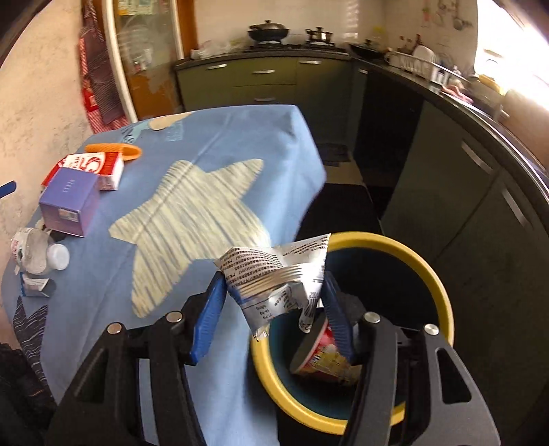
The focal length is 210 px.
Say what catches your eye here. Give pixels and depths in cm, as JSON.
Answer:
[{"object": "crumpled silver wrapper", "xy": [275, 274], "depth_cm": 10.7}, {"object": "yellow-rimmed bin", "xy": [432, 276], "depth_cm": 20.1}, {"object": "red noodle cup", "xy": [326, 357], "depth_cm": 25.9}]

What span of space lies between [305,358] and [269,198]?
9.31 inches

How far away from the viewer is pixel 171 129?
36.9 cm

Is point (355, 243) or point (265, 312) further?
point (355, 243)

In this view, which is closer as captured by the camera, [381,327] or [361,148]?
[381,327]

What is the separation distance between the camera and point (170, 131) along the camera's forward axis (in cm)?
36.7

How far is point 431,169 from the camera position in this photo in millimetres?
533

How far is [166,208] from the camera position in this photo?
232mm

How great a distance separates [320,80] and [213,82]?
30.30 inches

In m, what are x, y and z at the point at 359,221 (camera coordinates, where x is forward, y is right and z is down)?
(1.077, 0.473, -0.021)

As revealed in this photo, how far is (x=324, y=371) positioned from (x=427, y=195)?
2.113ft

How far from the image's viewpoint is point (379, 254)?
0.251 metres

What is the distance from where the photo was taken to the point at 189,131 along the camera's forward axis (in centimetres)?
36.1

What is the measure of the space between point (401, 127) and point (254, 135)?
0.726 metres

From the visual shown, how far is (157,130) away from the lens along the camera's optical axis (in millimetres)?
374

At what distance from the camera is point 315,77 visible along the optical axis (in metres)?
1.188

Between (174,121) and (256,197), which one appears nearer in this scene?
(256,197)

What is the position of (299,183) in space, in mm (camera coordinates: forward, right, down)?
(346, 45, -69)
